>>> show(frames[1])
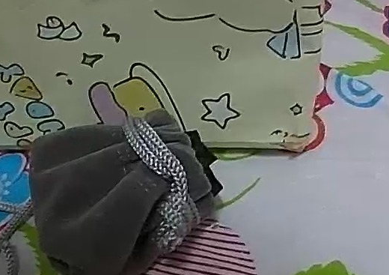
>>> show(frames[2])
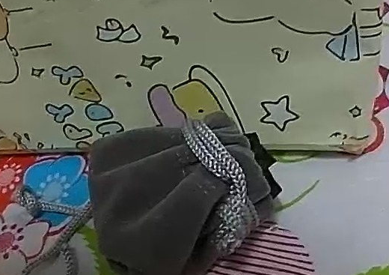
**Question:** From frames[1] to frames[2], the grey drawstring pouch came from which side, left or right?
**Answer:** left

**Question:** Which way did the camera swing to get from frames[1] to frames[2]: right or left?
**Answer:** left

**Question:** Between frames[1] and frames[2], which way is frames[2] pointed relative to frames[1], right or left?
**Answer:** left

